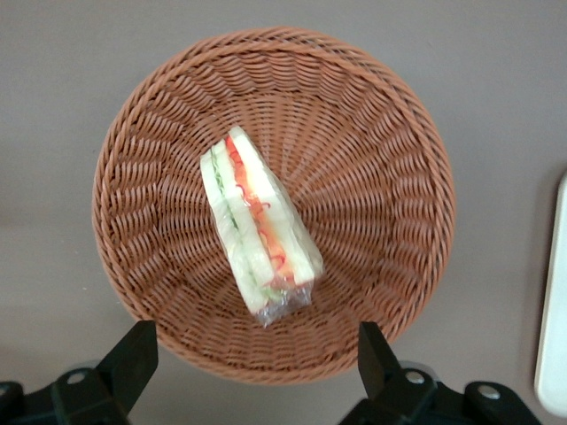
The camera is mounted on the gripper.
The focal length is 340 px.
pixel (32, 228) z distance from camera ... 338 mm
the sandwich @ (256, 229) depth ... 231 mm
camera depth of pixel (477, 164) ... 321 mm
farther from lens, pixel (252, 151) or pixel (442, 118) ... Pixel (442, 118)
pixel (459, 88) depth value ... 308 mm
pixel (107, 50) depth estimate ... 306 mm
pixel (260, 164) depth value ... 258 mm
